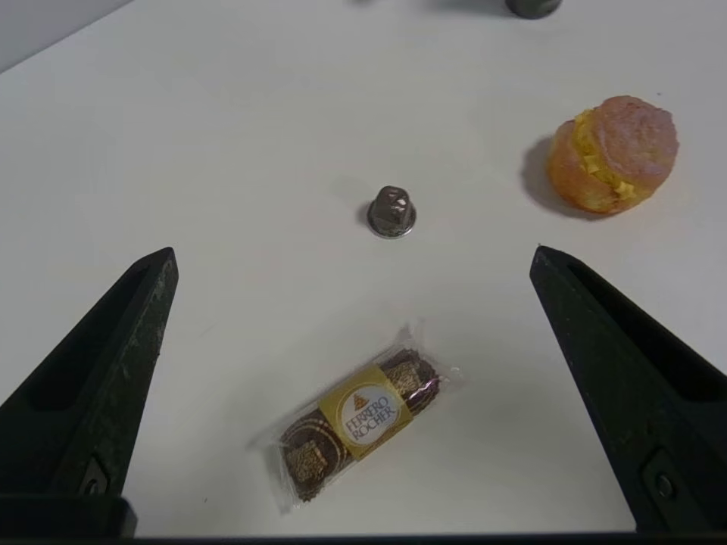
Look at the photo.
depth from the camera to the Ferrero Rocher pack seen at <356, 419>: 0.28 m
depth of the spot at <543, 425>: 0.31 m
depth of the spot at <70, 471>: 0.06 m
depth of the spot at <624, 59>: 0.41 m
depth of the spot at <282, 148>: 0.39 m
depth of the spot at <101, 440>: 0.07 m
